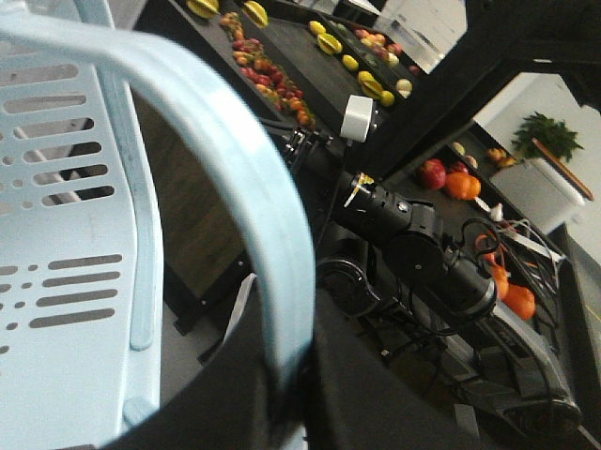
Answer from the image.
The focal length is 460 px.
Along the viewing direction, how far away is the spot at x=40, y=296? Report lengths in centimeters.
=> About 28.7cm
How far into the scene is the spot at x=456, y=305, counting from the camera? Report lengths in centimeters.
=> About 48.6cm
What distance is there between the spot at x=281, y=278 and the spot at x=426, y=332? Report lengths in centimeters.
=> About 46.2cm
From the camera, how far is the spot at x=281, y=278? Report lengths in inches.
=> About 3.2in
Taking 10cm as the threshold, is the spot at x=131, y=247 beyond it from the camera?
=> Yes
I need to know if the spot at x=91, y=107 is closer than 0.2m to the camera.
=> No
